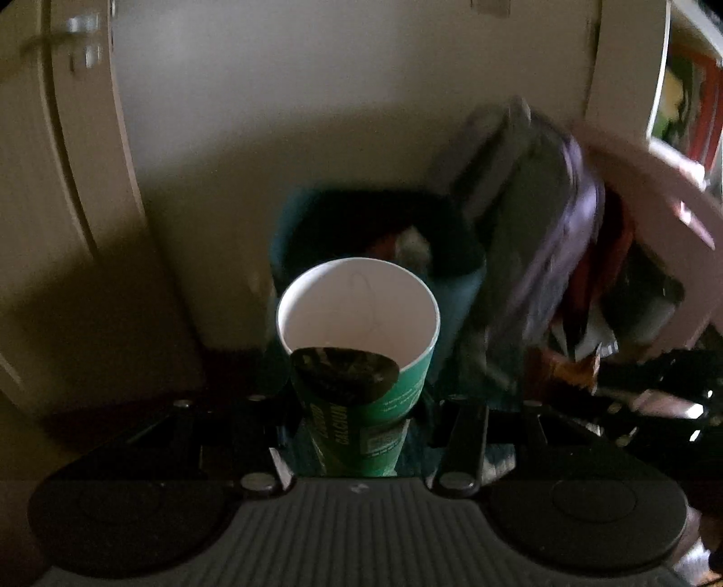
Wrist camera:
Q1. Which is farther from the spot the photo was taken from, the point at (335, 309) or the point at (77, 382)?
A) the point at (335, 309)
B) the point at (77, 382)
A1. B

Q2. What distance is there between the point at (364, 88) and the point at (597, 164)?
A) 250 millimetres
B) 998 millimetres
C) 500 millimetres
A2. C

Q3. What distance separates the point at (342, 378) from the camera?
A) 330 millimetres
B) 164 millimetres
C) 41 millimetres
D) 82 millimetres
A3. D

